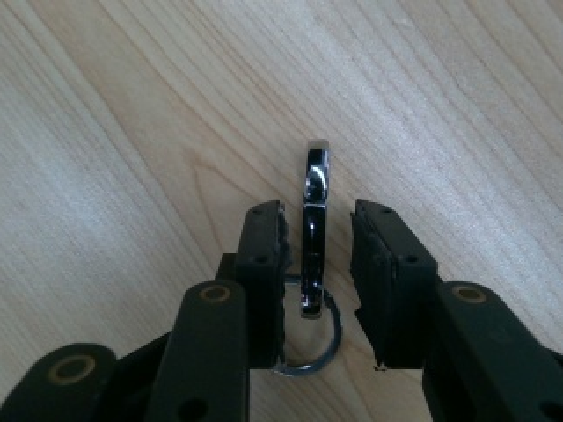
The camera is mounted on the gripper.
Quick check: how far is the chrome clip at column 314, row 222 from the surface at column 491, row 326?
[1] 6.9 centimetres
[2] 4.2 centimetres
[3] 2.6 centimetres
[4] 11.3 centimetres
2
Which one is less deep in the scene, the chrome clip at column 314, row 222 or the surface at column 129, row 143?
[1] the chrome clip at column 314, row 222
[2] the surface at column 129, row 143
1
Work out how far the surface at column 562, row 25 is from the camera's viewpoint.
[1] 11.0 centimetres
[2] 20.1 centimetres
1
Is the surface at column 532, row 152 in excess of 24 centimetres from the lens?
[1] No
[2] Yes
1
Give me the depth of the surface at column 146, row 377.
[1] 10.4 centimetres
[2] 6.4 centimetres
2
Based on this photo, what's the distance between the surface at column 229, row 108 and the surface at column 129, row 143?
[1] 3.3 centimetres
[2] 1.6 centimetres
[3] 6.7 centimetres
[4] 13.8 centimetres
1
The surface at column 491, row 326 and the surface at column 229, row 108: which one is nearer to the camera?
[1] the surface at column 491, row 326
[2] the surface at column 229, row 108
1
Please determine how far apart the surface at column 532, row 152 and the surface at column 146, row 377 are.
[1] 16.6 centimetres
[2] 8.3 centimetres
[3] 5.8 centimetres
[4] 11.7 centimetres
4
